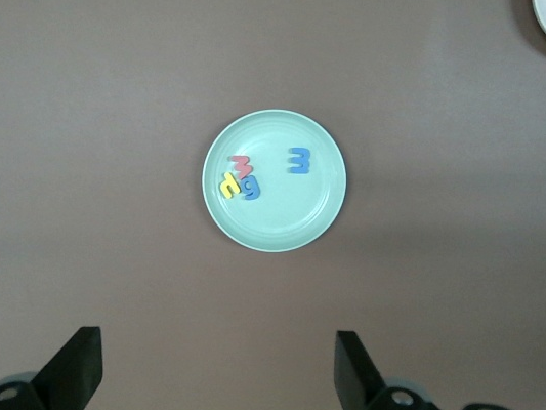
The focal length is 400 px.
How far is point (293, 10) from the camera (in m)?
0.545
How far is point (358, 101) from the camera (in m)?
0.560
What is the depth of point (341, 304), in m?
0.603
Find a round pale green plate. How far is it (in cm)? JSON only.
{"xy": [296, 206], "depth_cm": 57.8}
